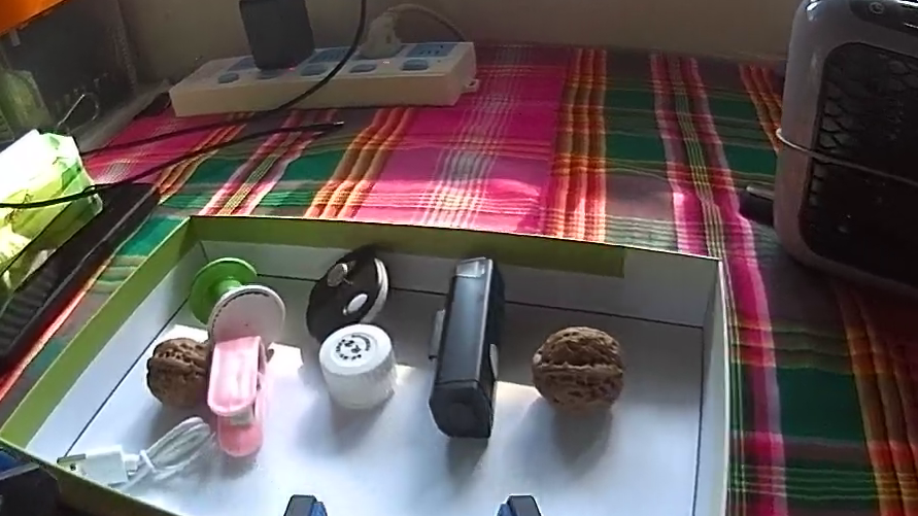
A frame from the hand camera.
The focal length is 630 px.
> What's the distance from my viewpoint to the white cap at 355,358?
0.225 m
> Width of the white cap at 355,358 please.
0.026 m
